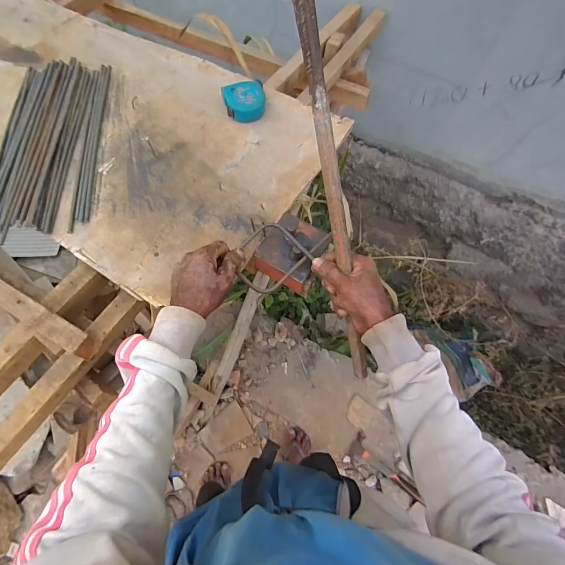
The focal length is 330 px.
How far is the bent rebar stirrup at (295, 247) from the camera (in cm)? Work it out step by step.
Edges: (257, 294), (330, 232)
True span ~ 14.6 cm
Apparent span = sqrt((330 - 257)**2 + (294 - 232)**2) = 96 px
Depth = focal length * true span / apparent span = 330 * 14.6 / 96 = 50.2 cm
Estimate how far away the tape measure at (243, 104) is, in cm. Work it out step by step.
Edges: (222, 99), (266, 99)
True span ~ 8.7 cm
Apparent span = 266 - 222 = 44 px
Depth = focal length * true span / apparent span = 330 * 8.7 / 44 = 65.2 cm
